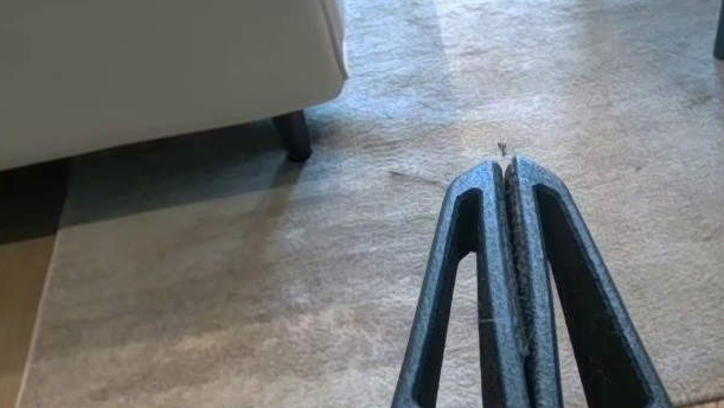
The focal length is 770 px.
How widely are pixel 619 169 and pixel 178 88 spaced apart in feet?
1.782

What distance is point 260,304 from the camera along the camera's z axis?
92.7 centimetres

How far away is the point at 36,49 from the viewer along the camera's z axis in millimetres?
839

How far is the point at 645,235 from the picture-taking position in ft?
2.865

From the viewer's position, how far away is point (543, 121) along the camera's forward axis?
1026 mm

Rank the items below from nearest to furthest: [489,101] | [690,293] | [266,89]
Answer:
[690,293] → [266,89] → [489,101]

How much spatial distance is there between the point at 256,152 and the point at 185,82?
0.750 ft

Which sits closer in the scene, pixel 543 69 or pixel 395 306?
pixel 395 306

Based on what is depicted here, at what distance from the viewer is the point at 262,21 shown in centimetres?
83.0

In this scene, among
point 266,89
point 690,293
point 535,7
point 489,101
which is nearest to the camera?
point 690,293

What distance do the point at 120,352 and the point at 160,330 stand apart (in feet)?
0.167

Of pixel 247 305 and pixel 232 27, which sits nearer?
pixel 232 27

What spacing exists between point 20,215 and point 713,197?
93.2 centimetres

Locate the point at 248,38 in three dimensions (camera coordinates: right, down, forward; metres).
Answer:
(-0.120, -0.178, 0.844)

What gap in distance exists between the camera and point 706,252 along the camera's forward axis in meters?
0.841

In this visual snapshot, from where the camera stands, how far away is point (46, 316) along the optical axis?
98.8cm

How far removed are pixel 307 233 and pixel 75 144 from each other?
0.958ft

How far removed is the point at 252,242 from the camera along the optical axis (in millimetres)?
990

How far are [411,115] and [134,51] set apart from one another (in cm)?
39.6

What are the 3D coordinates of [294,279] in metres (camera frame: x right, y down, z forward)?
(-0.080, 0.093, 0.940)

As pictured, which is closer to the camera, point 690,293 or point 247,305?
point 690,293

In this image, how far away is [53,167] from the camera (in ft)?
3.815

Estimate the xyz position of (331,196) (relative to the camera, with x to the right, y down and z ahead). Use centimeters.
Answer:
(-3.8, -0.9, 101.6)
